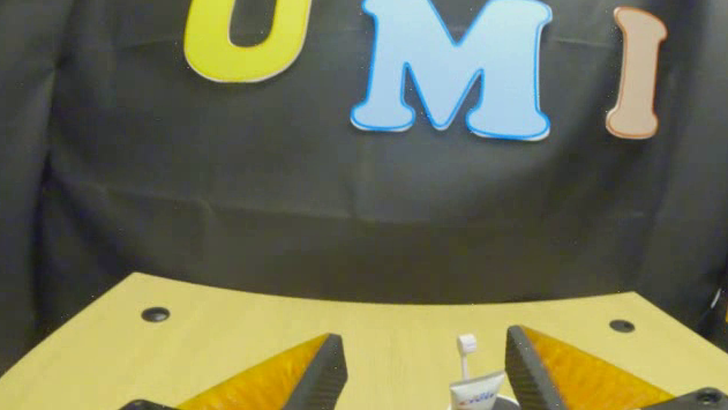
What's the distance to the spot at <718, 258> from the camera position (millimetres)? Format: JSON Answer: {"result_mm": 541}
What's the distance to the spot at <518, 275> from the camera position (millimetres)? Format: JSON Answer: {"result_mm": 683}
What's the distance to the spot at <517, 118> from the camera position (millimetres)? Format: JSON Answer: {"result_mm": 588}
